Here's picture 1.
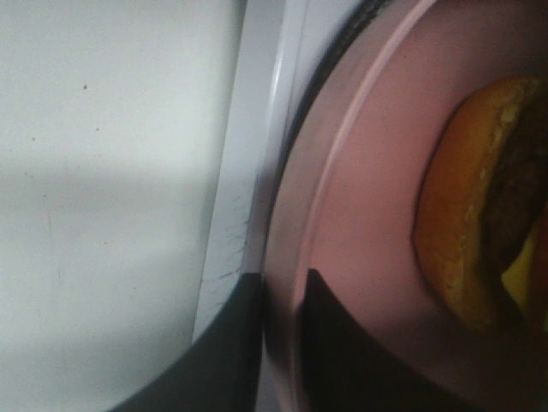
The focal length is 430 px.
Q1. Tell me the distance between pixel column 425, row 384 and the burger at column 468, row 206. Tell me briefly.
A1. It comes to 111 millimetres.

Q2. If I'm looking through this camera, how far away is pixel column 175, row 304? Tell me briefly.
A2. Roughly 177 millimetres from the viewpoint.

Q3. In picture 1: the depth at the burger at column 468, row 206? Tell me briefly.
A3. About 164 millimetres from the camera.

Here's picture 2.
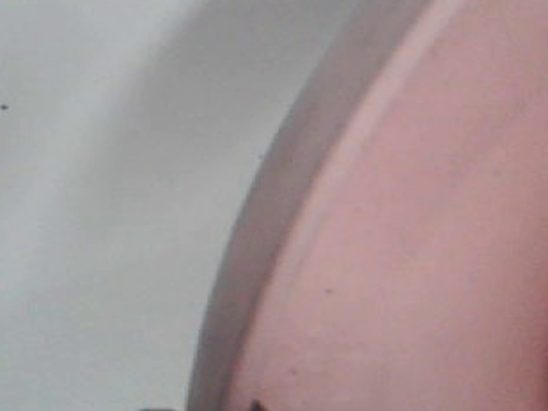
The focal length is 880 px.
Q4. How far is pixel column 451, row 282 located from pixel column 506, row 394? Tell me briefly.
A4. Around 24 millimetres, point to point.

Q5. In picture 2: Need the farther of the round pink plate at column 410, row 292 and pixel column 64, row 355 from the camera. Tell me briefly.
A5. It would be pixel column 64, row 355.

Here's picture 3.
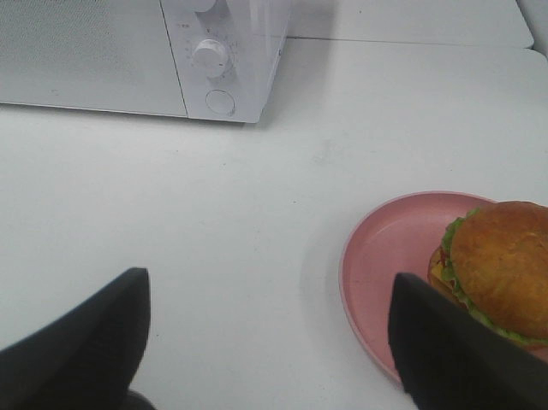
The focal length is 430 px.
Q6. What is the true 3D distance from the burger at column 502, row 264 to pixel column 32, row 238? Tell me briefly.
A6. Close to 425 millimetres.

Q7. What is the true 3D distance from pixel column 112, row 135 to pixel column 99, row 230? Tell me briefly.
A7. About 151 millimetres apart.

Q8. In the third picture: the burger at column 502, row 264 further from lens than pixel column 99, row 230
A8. No.

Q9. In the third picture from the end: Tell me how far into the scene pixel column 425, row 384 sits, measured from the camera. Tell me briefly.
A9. I'd estimate 68 millimetres.

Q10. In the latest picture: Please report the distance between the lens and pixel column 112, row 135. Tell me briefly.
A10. It's about 540 millimetres away.

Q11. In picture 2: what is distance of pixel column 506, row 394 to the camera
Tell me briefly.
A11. The camera is 140 millimetres from pixel column 506, row 394.

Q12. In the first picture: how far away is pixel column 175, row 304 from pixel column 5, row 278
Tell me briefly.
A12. Approximately 62 millimetres.

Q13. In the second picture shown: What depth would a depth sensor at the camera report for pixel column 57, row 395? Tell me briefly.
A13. The depth is 203 millimetres.

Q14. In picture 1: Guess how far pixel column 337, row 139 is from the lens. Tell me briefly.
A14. Estimated at 100 millimetres.

